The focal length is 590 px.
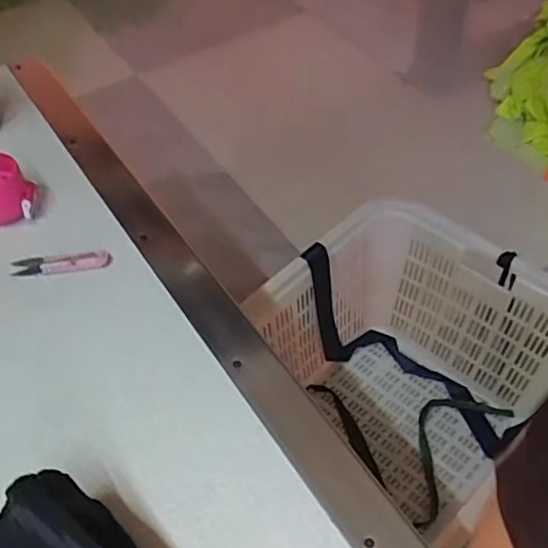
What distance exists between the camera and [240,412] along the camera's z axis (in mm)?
500

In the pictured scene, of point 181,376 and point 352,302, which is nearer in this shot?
point 181,376

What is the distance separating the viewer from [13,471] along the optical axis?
0.474 metres

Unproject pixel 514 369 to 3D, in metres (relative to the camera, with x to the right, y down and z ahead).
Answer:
(0.550, 0.224, 1.323)

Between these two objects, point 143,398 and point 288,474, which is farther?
point 143,398

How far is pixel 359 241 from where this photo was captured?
131.4 cm

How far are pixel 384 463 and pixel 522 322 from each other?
1.420 ft

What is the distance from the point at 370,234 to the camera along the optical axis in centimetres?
131.5

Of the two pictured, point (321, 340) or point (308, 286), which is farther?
point (321, 340)

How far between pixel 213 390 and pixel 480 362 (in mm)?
1031

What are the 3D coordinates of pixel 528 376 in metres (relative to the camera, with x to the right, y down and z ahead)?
(0.572, 0.235, 1.295)

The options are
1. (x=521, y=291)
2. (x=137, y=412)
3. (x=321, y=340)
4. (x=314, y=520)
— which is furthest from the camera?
(x=321, y=340)

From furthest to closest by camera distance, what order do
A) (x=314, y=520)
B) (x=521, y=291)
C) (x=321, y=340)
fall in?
1. (x=321, y=340)
2. (x=521, y=291)
3. (x=314, y=520)

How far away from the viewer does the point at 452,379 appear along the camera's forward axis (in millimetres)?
1445

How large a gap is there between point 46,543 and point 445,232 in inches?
42.93

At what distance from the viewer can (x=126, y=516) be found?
439 millimetres

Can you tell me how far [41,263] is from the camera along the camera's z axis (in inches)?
24.66

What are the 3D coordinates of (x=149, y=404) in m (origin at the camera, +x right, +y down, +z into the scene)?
(-0.110, 0.118, 0.511)

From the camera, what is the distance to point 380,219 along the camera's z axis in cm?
130.5

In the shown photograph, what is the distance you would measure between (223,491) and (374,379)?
1.056 m

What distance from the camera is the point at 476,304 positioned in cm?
132.6

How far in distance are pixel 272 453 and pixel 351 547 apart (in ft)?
0.328

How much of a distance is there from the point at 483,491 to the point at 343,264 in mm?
603
